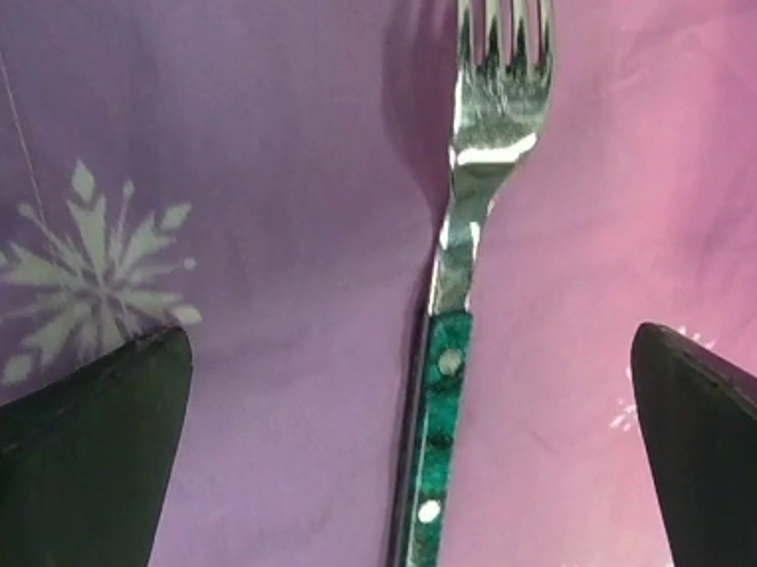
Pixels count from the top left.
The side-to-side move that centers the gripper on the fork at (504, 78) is 2 centimetres right.
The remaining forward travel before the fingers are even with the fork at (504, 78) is 5 centimetres.
